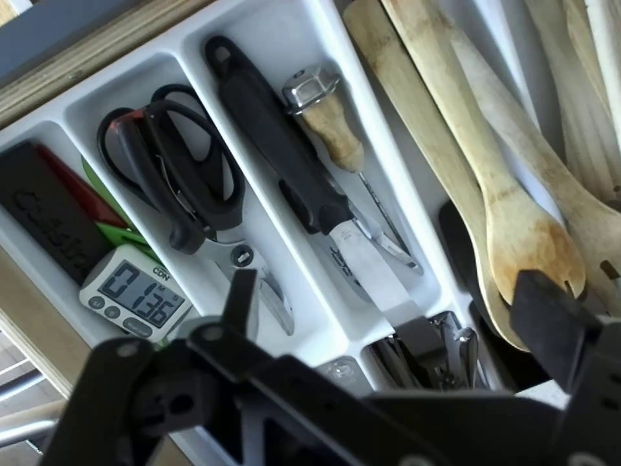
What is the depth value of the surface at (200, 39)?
30.2 cm

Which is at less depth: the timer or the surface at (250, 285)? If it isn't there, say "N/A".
the surface at (250, 285)

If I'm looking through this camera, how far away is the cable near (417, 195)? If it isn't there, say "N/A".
N/A

